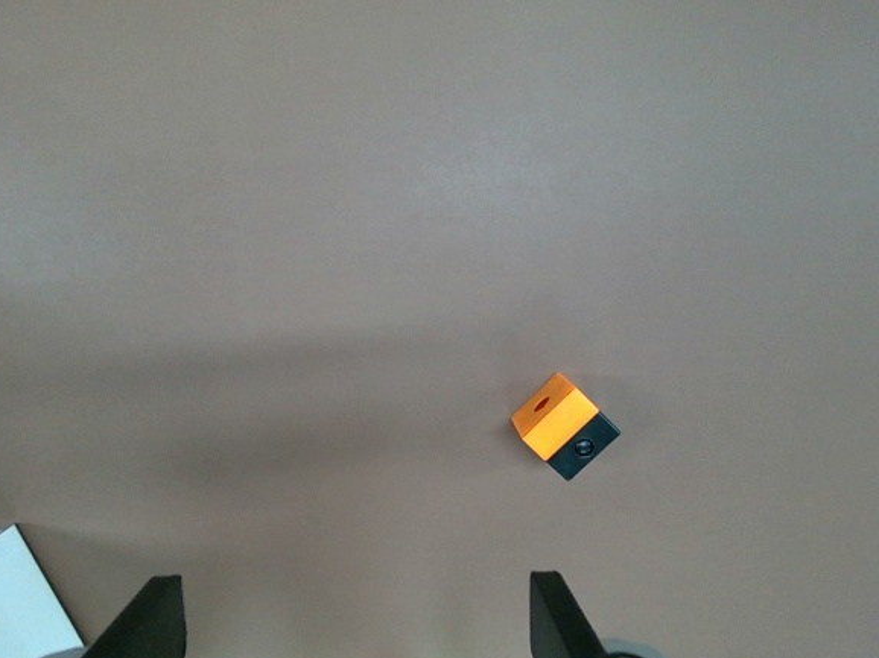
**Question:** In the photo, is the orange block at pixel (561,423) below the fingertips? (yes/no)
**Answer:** No.

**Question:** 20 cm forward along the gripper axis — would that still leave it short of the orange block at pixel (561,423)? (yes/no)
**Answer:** yes

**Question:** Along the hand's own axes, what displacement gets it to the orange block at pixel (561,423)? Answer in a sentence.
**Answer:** Shift 17.4 cm right, 4.1 cm down and 39.8 cm forward.

